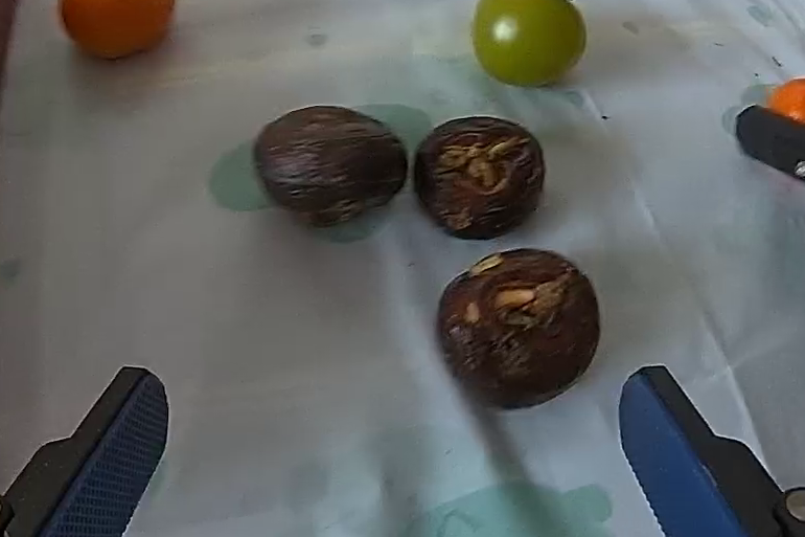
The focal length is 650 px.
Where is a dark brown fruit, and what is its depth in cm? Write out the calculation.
Position in the image: (513, 321)
Edge pixels: (454, 372), (586, 279)
Size in pixels = sqrt((586 - 454)**2 + (372 - 279)**2) = 161 px
Physical size ~ 4.0 cm
Depth = focal length * physical size / size in pixels = 650 * 4.0 / 161 = 16.1 cm
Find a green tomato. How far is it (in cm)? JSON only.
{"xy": [531, 28], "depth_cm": 19.4}
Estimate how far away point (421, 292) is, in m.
0.173
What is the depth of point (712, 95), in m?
0.225
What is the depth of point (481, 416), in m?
0.156
